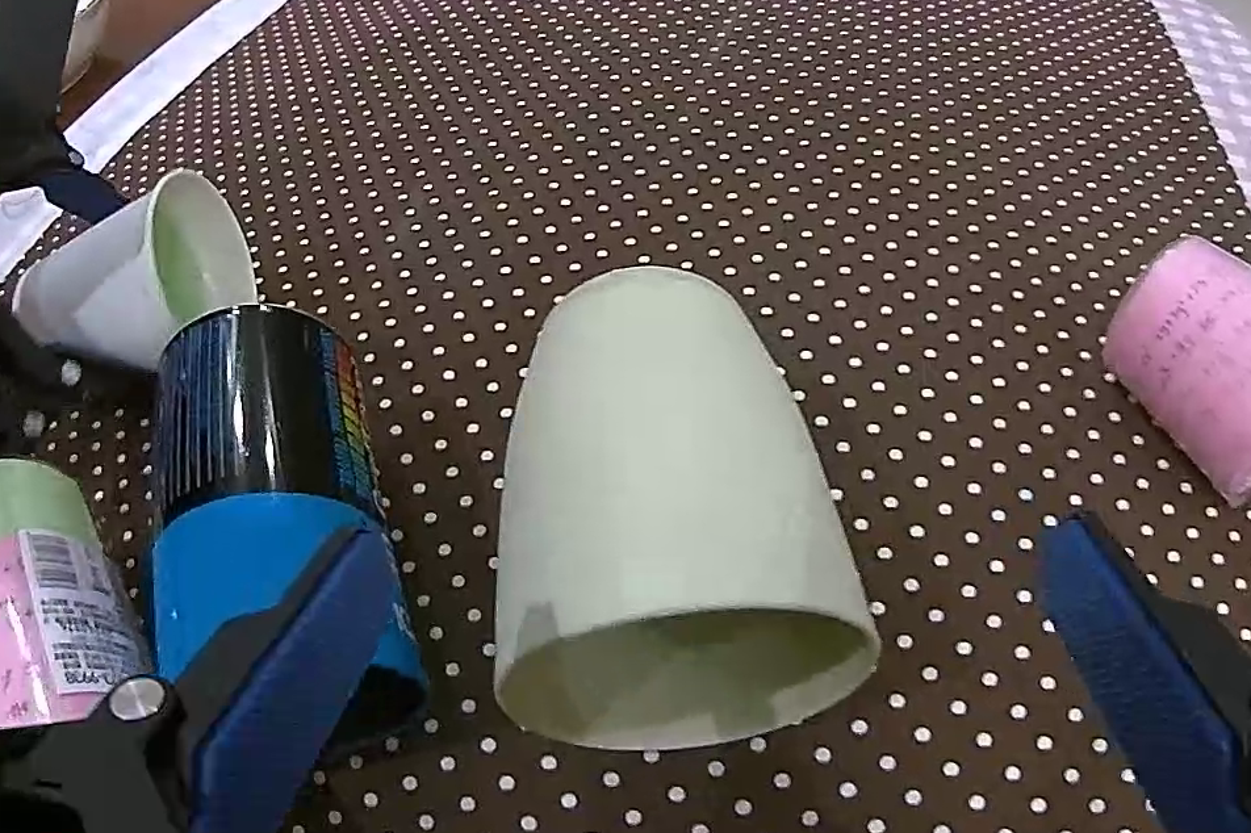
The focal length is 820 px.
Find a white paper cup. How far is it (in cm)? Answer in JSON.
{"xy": [681, 598], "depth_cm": 13.1}
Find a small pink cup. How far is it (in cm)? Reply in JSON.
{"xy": [1228, 360], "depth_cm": 20.2}
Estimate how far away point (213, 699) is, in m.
0.067
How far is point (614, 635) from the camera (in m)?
0.185
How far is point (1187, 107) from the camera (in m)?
0.376
